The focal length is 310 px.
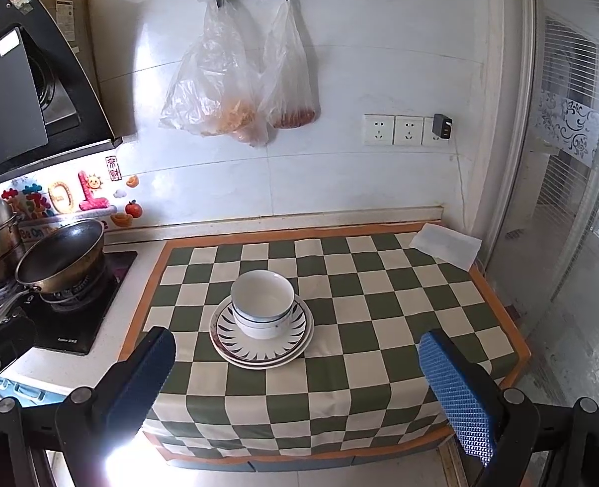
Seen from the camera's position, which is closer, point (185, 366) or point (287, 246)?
point (185, 366)

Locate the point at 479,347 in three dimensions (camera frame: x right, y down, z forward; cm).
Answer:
(40.1, 23.3, 57.1)

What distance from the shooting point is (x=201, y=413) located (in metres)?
0.510

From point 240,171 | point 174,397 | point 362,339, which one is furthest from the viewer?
point 240,171

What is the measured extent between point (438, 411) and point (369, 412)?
0.181 m

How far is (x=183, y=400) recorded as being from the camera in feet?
1.664

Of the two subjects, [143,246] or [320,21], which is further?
[143,246]

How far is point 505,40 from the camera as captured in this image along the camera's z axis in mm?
521

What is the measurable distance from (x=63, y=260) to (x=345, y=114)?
3.169ft

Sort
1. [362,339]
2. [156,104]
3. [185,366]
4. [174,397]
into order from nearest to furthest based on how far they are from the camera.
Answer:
[174,397]
[185,366]
[362,339]
[156,104]

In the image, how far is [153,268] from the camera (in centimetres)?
85.0

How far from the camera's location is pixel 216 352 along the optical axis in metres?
0.608

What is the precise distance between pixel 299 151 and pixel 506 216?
65.2 centimetres

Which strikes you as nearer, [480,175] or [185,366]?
[185,366]

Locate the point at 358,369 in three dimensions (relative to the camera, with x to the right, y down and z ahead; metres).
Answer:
(0.118, 0.251, 0.568)

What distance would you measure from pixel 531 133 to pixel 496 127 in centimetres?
10.5

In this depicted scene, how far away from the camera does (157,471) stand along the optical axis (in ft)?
3.082

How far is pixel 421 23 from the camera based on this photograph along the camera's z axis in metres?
0.632

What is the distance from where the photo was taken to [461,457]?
2.936 feet

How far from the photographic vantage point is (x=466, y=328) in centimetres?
62.4

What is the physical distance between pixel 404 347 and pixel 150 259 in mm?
769

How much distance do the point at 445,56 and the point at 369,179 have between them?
0.454m

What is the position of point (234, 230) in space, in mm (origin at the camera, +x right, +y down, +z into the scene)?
(-211, -42, 984)
